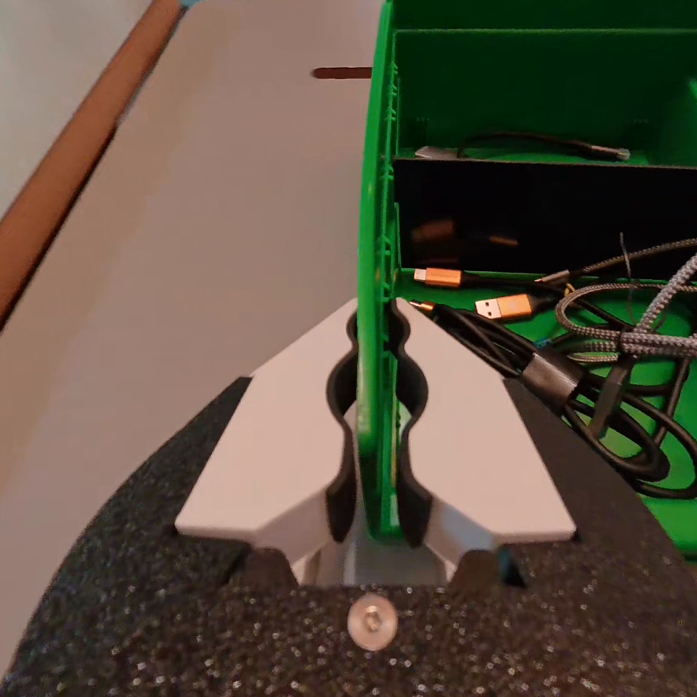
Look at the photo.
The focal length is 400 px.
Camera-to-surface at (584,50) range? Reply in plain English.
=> 247 mm from the camera.
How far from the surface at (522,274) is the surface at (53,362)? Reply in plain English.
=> I'd say 273 mm.
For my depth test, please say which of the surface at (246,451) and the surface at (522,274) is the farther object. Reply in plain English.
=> It's the surface at (522,274).
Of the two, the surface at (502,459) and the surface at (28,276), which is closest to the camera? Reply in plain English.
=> Pretty sure it's the surface at (502,459).
